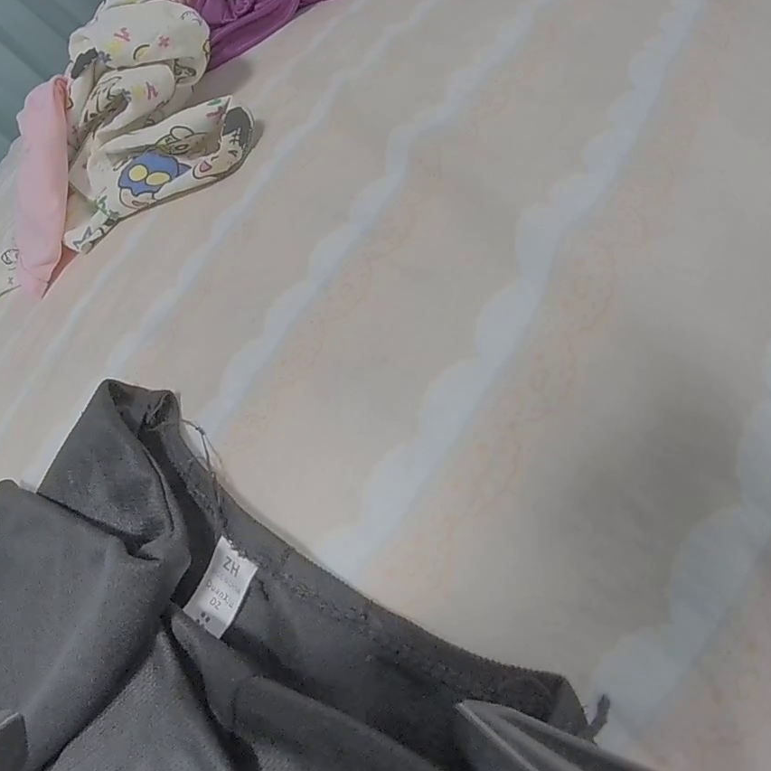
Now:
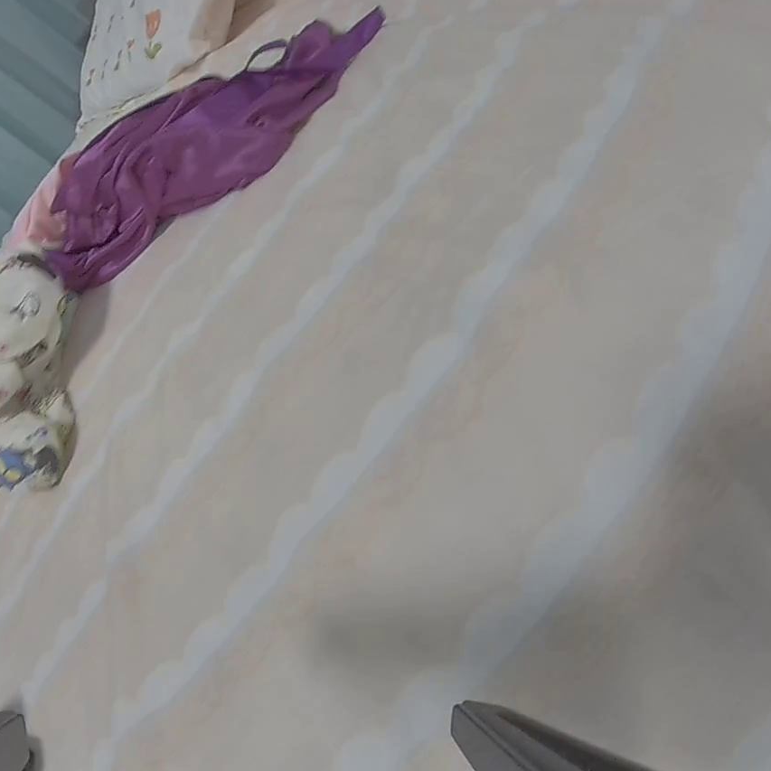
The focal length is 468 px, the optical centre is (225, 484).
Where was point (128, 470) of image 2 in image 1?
[381, 99]
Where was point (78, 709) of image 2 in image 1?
[412, 290]
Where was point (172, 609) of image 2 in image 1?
[543, 137]
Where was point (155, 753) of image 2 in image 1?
[619, 247]
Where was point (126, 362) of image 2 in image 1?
[315, 65]
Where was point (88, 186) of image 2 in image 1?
out of view
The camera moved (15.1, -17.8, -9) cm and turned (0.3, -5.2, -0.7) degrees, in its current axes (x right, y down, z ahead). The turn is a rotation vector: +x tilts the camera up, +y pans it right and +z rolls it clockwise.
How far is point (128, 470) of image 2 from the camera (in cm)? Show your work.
Same point in image 1: (381, 99)
Lens distortion: too large to triangulate
Depth by eye ≈ 26.7 cm
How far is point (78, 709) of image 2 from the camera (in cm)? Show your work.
Same point in image 1: (412, 290)
Lens distortion: too large to triangulate
Depth by eye ≈ 22.4 cm
